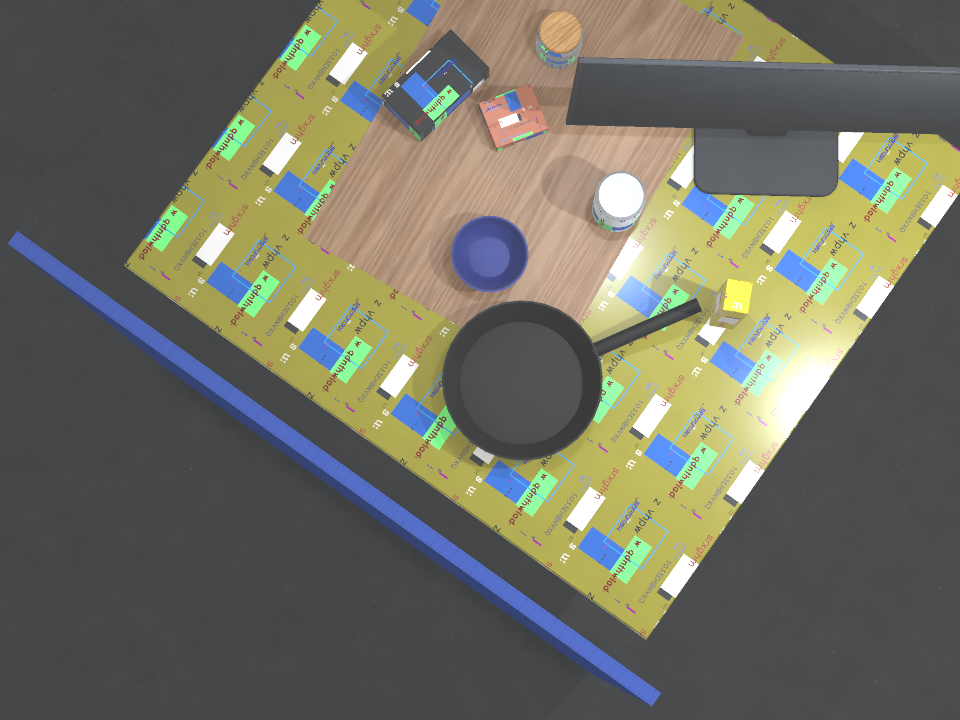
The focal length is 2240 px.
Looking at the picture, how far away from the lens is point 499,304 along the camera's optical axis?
335.6 cm

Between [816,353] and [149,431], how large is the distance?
4.718ft

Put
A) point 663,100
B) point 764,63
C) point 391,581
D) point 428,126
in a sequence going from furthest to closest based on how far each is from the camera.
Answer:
point 391,581
point 428,126
point 663,100
point 764,63

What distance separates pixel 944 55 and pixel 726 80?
1.458 metres

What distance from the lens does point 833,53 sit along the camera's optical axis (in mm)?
4352

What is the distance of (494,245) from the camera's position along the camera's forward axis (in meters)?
3.407

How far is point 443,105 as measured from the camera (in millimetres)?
3377

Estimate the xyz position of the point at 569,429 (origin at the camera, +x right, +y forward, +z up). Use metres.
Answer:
(0.134, 3.364, -0.104)

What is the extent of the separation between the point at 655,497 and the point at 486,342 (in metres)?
0.345

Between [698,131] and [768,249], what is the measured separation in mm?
209

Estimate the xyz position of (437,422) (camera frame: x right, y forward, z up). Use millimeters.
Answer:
(-64, 3382, -94)

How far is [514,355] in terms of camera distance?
338.9cm

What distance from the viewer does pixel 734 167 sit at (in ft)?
11.209

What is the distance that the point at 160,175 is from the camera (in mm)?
4319

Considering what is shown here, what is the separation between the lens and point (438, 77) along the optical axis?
11.094ft

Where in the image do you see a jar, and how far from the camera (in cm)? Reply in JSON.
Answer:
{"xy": [559, 39], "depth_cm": 334.7}

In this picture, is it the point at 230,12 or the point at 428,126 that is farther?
the point at 230,12

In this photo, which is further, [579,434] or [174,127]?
[174,127]
